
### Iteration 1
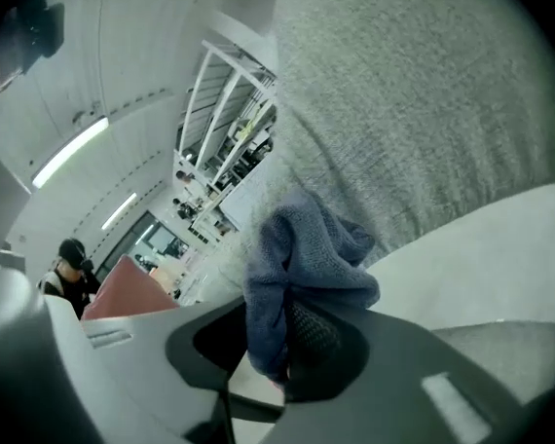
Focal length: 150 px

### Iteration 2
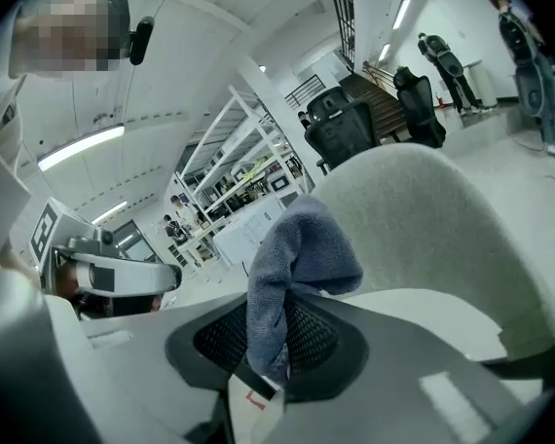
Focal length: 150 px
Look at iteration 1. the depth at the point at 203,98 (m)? 1.47
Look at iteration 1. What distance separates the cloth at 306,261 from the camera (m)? 0.08
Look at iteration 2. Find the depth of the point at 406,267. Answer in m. 0.21
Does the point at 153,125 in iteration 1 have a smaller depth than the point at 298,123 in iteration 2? nope
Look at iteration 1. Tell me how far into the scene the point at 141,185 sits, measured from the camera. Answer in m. 3.31
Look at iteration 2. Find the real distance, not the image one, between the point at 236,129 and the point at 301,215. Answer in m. 2.58
